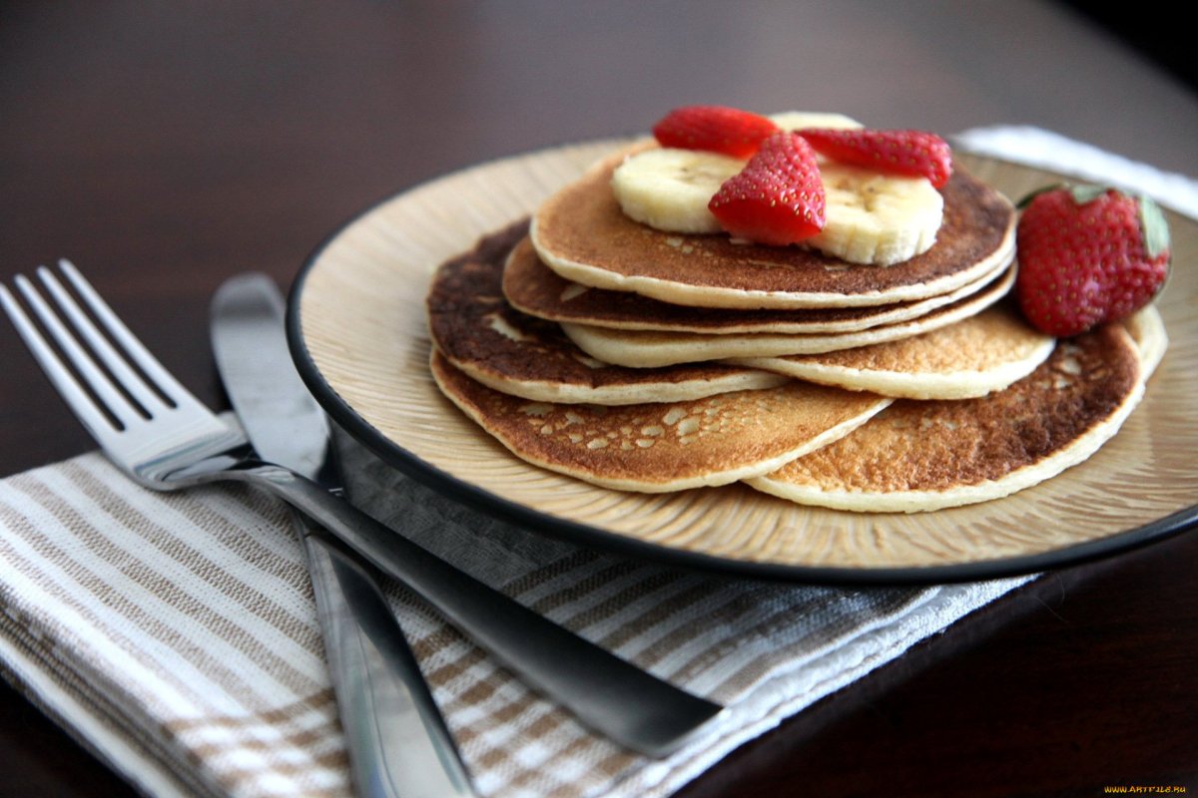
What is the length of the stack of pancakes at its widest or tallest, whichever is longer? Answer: 142 mm.
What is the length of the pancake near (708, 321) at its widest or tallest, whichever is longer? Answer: 99 mm.
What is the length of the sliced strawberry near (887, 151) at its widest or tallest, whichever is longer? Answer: 34 mm.
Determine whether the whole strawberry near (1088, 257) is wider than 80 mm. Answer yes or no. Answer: No.
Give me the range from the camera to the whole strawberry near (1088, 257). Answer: 354 mm.
